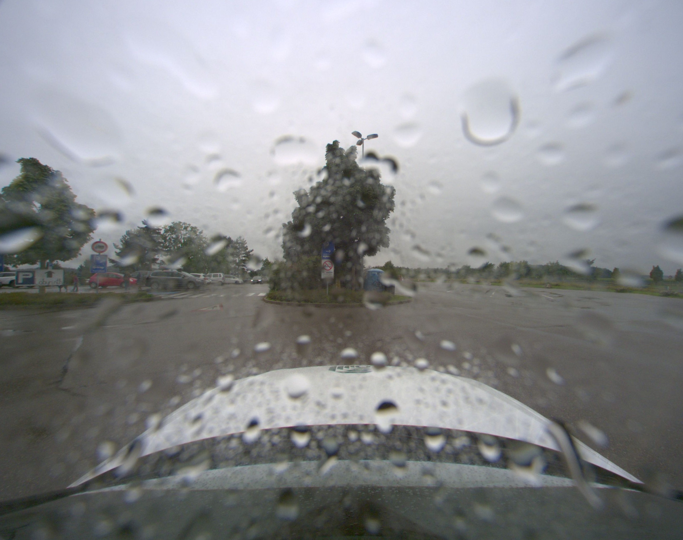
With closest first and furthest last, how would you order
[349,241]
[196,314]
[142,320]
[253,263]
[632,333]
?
1. [632,333]
2. [142,320]
3. [196,314]
4. [349,241]
5. [253,263]

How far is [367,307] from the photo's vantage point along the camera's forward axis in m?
11.1

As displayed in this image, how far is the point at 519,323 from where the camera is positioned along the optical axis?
739cm

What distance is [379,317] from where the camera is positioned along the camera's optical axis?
8181mm

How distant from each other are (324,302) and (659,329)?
1028 cm

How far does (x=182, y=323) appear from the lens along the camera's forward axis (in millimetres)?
7594

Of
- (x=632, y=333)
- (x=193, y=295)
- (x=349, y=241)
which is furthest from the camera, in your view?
(x=193, y=295)

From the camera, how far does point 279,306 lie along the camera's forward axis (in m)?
11.1

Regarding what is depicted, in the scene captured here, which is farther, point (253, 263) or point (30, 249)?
point (253, 263)

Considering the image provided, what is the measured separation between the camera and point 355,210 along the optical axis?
442 inches

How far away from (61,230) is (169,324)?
9.43 metres

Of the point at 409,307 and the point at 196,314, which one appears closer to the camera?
the point at 196,314

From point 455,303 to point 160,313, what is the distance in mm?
12607

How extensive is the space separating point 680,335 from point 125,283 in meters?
31.2

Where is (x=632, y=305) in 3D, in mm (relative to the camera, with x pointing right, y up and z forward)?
(14125, -1831, 12612)

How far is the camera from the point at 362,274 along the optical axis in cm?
1650

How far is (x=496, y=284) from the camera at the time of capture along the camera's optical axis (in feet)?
152

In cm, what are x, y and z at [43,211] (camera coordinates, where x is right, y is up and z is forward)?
(-1358, 252, 1145)

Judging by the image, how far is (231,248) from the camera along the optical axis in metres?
65.0

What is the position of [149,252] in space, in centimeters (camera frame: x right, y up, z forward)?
(-4211, 329, 5464)

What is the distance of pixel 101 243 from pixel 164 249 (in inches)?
2225

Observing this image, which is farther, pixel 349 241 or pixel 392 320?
pixel 349 241

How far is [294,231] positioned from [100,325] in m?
16.1
